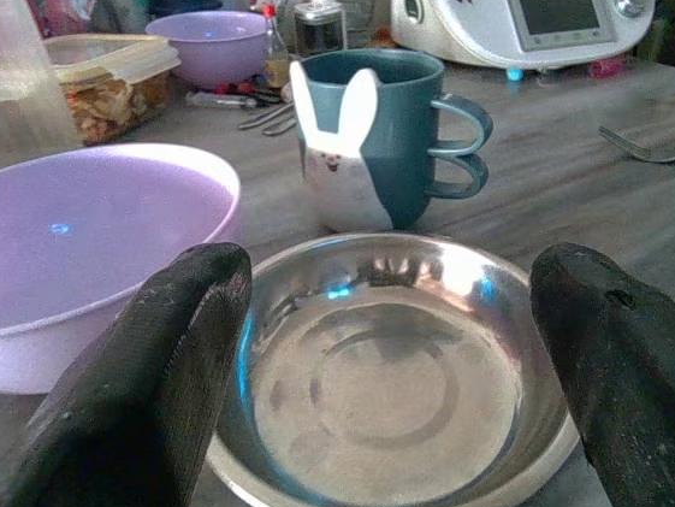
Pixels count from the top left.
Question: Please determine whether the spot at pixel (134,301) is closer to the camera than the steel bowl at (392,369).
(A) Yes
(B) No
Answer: A

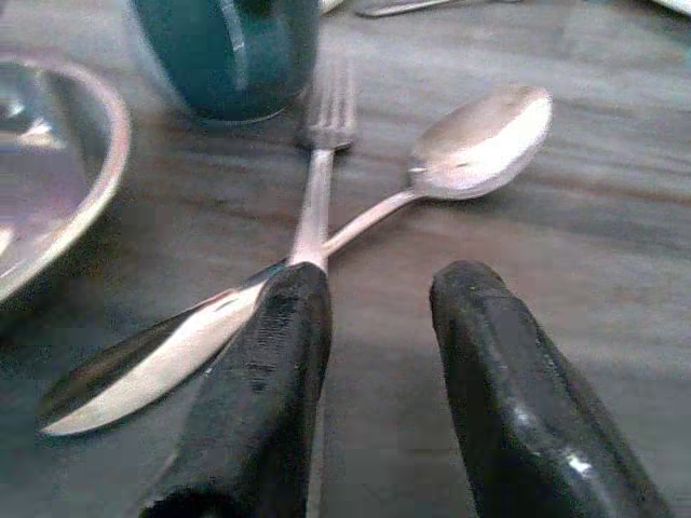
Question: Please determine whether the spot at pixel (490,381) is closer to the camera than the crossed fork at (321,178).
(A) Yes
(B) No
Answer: A

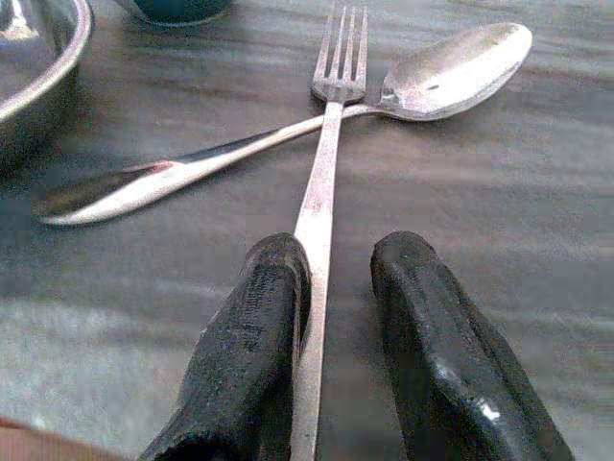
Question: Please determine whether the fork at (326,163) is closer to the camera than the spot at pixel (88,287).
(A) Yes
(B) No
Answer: B

